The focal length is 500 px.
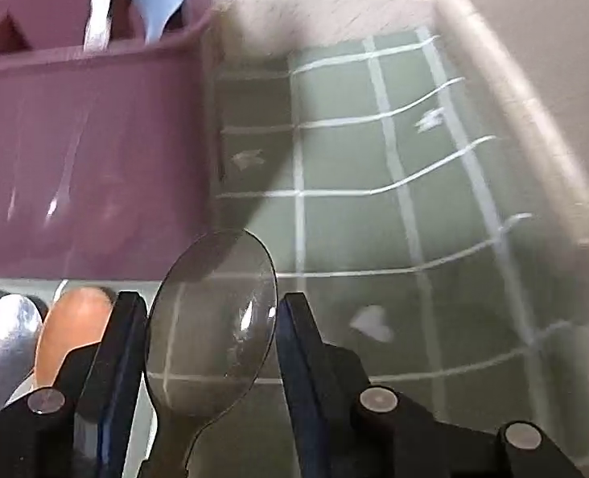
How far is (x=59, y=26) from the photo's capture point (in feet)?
0.593

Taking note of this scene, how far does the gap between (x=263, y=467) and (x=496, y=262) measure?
0.113 m

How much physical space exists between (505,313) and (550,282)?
20mm

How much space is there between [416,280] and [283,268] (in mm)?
55

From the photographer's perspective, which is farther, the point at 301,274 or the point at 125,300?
the point at 301,274

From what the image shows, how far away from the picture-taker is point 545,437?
0.075 meters

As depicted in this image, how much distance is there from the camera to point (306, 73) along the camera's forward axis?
288 millimetres

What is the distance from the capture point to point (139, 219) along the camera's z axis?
0.576 feet

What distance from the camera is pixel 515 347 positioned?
162mm

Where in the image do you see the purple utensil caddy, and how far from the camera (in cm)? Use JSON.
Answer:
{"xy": [22, 156], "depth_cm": 14.7}

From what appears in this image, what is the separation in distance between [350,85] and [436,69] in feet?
0.168

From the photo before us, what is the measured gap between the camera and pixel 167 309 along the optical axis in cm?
12.1

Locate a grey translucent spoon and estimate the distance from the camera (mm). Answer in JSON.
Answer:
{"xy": [211, 329], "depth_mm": 119}

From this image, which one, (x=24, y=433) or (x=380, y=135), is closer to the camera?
(x=24, y=433)

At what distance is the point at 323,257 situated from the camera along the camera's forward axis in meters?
0.208

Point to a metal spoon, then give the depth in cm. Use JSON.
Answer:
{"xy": [14, 337], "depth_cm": 17.3}

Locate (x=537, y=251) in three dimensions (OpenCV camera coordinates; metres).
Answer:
(0.092, 0.007, 0.171)

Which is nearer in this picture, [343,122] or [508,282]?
[508,282]

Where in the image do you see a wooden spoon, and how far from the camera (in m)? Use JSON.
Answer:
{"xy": [70, 333], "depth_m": 0.172}

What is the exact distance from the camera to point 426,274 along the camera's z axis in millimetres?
198

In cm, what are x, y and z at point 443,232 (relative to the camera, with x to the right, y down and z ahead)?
(6.4, -0.1, 20.4)
